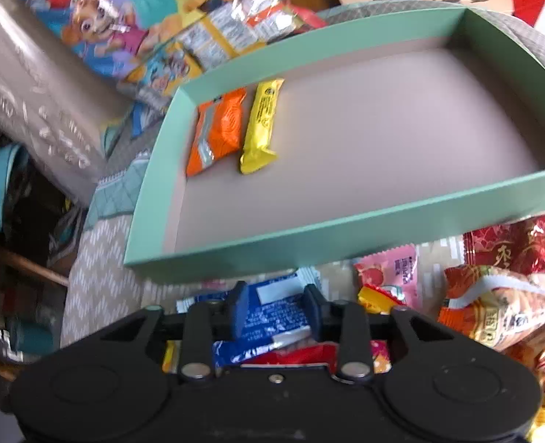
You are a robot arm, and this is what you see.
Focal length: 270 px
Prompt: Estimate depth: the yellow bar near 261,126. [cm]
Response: 25.3 centimetres.

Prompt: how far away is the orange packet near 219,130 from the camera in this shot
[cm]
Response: 27.8 centimetres.

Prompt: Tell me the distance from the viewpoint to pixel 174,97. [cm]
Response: 30.1 centimetres.

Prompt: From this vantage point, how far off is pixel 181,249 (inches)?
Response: 10.2 inches.

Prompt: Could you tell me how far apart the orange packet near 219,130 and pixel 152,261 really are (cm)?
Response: 15.6 centimetres.

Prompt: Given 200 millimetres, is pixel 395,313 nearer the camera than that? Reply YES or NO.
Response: YES.

